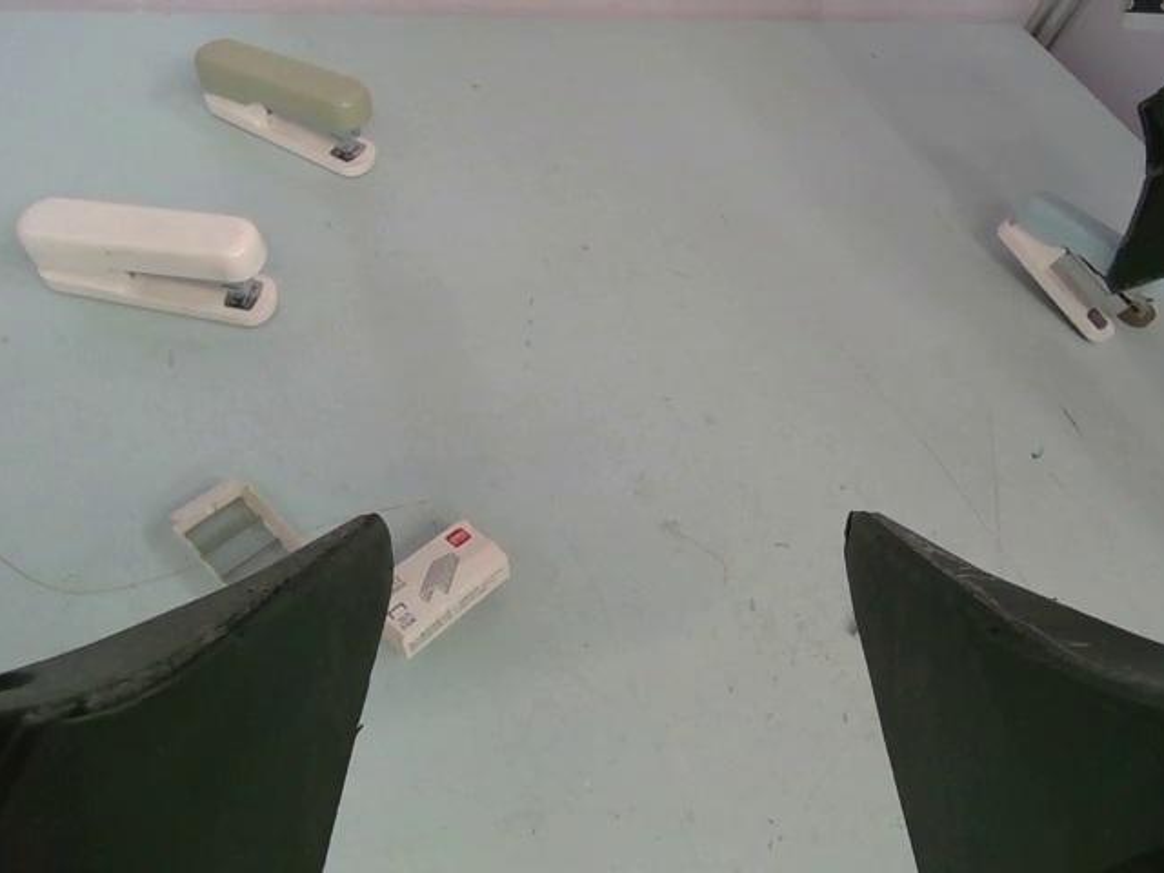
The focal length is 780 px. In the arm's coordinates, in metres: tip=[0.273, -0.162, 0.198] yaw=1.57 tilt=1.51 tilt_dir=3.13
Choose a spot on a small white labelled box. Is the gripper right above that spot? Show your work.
Small white labelled box: at (453, 571)
Spot straight below the gripper: (512, 768)
Offset right in the picture ≈ -0.032 m
Offset up in the picture ≈ 0.068 m
Picture right, in the arm's axes = (cos(yaw), sin(yaw)) = (cos(1.57), sin(1.57)) = (0.001, 1.000)
Picture up, in the arm's axes = (-sin(yaw), cos(yaw)) = (-1.000, 0.001)
Move = offset right × picture right + offset up × picture up = -0.032 × (0.001, 1.000) + 0.068 × (-1.000, 0.001) = (-0.068, -0.032) m
New position = tip + move = (0.273, -0.162) + (-0.068, -0.032) = (0.205, -0.194) m
Distance to move = √((-0.068)² + (-0.032)²) = 0.075 m
Lined up (within 0.02 m)? 0.075 ≥ 0.02, so no
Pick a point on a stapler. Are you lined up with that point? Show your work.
Stapler: at (297, 104)
Spot straight below the gripper: (512, 768)
Offset right in the picture ≈ -0.150 m
Offset up in the picture ≈ 0.327 m
Picture right, in the arm's axes = (cos(yaw), sin(yaw)) = (cos(1.57), sin(1.57)) = (0.001, 1.000)
Picture up, in the arm's axes = (-sin(yaw), cos(yaw)) = (-1.000, 0.001)
Move = offset right × picture right + offset up × picture up = -0.150 × (0.001, 1.000) + 0.327 × (-1.000, 0.001) = (-0.327, -0.150) m
New position = tip + move = (0.273, -0.162) + (-0.327, -0.150) = (-0.054, -0.312) m
Distance to move = √((-0.327)² + (-0.150)²) = 0.360 m
Lined up (within 0.02 m)? 0.360 ≥ 0.02, so no
